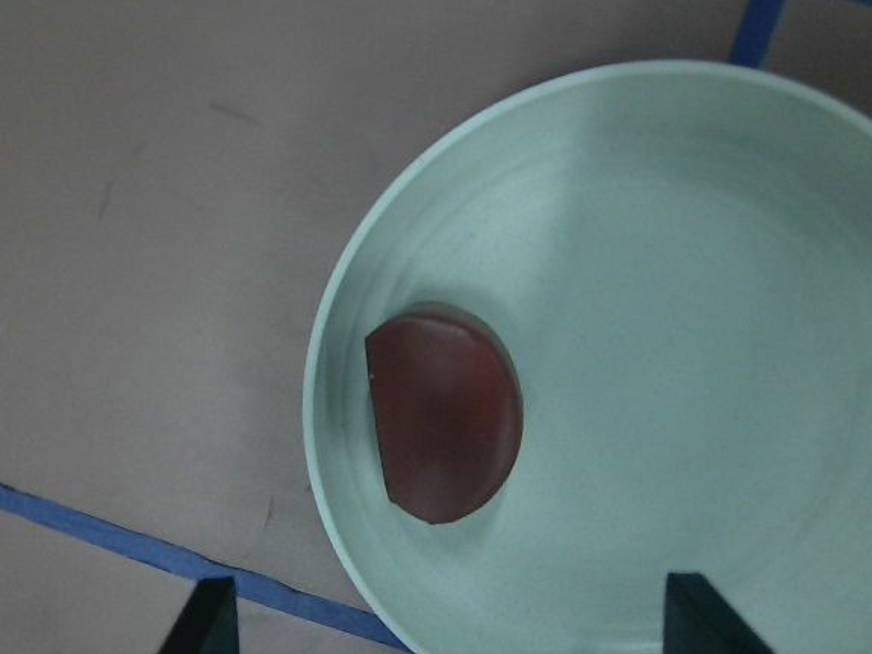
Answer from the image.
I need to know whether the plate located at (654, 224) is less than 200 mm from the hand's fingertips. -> yes
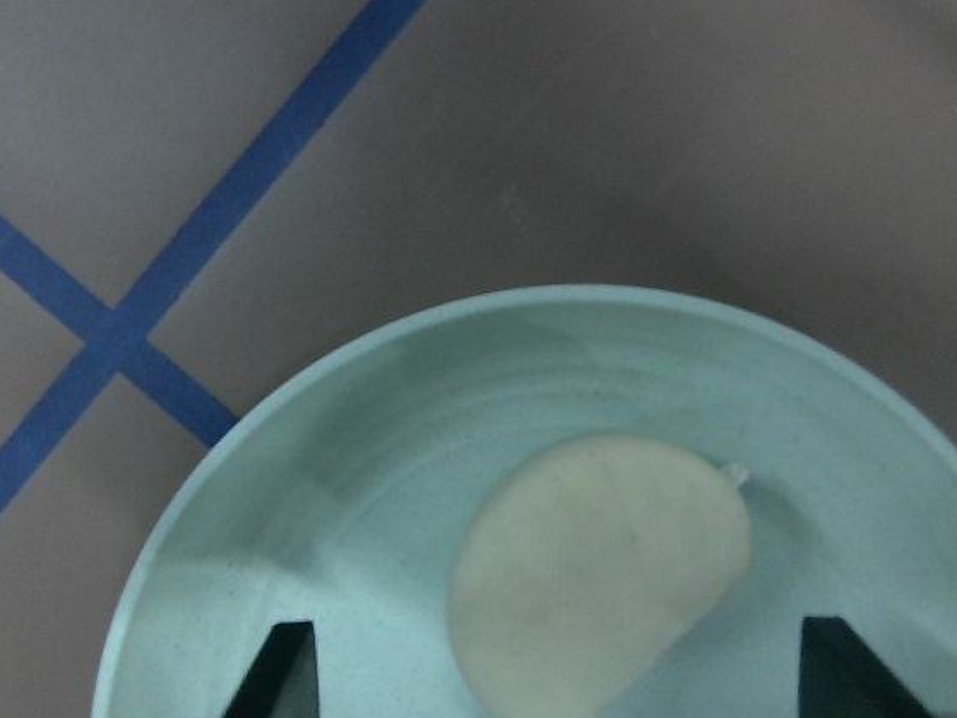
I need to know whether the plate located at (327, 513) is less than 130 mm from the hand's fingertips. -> yes
